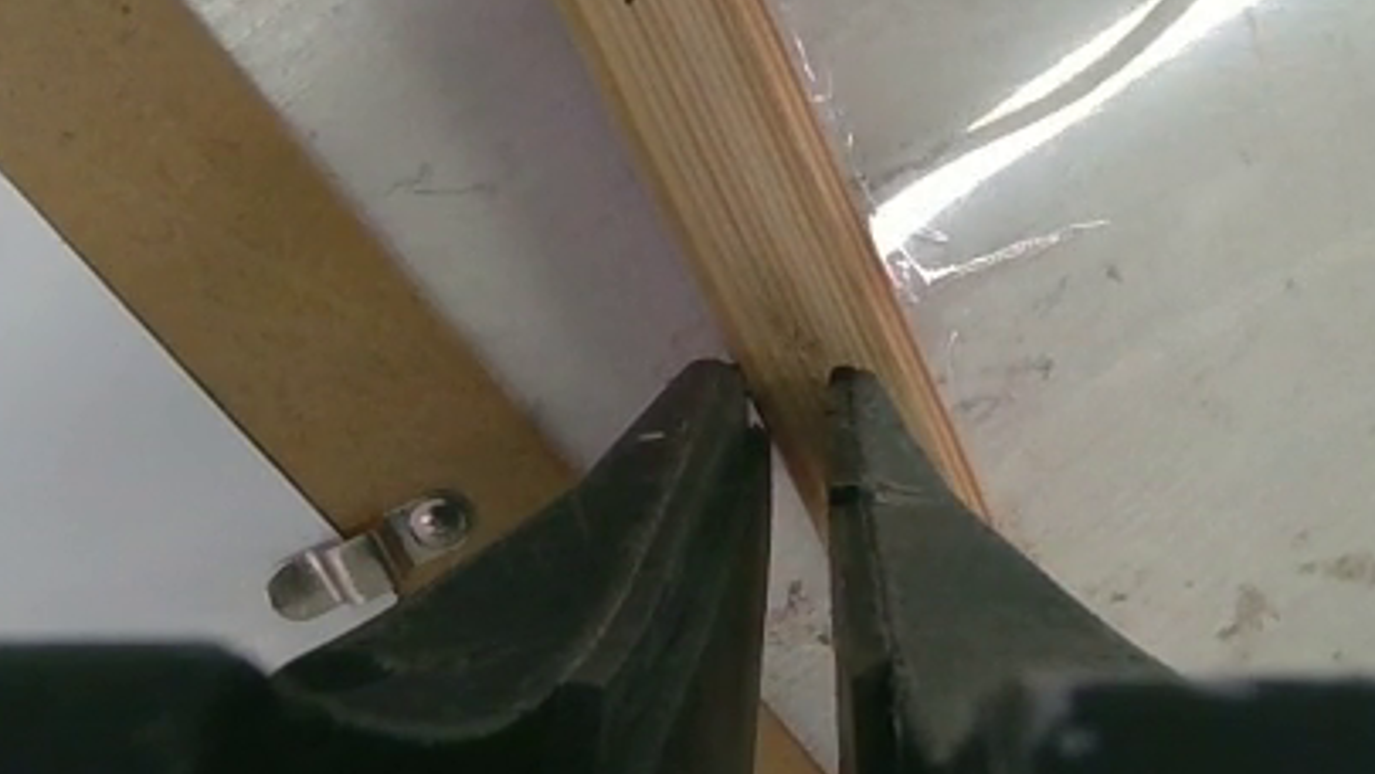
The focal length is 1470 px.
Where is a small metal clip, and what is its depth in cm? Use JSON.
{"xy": [341, 575], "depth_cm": 16.0}
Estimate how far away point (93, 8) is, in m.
0.141
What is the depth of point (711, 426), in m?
0.122
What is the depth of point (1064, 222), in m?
0.176
